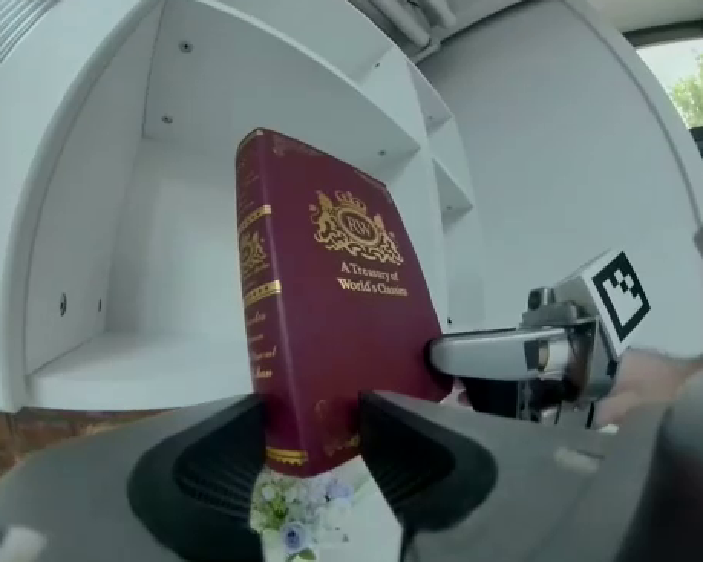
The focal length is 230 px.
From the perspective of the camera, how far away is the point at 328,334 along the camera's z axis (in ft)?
0.345

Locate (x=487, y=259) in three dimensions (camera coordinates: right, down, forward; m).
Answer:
(0.503, -0.076, 0.813)

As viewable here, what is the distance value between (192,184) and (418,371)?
38.1cm

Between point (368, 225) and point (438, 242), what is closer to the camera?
point (368, 225)

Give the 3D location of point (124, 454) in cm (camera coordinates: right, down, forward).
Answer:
(-5.4, 4.4, 3.2)

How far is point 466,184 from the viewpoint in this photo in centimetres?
56.8

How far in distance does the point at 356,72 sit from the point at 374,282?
59.3cm

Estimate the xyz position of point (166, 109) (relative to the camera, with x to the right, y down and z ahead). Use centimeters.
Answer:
(-23.4, -23.2, 20.1)

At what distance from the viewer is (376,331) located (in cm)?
13.0

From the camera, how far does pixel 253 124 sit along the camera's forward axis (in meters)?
0.269

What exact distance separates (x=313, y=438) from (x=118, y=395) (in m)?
0.096

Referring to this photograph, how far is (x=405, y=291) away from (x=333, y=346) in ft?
0.269

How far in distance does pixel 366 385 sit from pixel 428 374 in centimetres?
6.5

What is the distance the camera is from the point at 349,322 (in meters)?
0.118

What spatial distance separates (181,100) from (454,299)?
65.9 centimetres

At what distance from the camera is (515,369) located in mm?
133

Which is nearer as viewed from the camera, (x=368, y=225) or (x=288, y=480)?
(x=368, y=225)

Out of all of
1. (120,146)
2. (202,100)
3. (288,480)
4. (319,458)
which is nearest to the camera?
(319,458)

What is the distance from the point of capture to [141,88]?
13.3cm

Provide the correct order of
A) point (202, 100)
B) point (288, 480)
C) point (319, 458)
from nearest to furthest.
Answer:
point (319, 458)
point (202, 100)
point (288, 480)

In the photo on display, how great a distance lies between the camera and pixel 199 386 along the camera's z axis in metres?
0.103

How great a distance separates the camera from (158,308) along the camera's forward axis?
0.244m
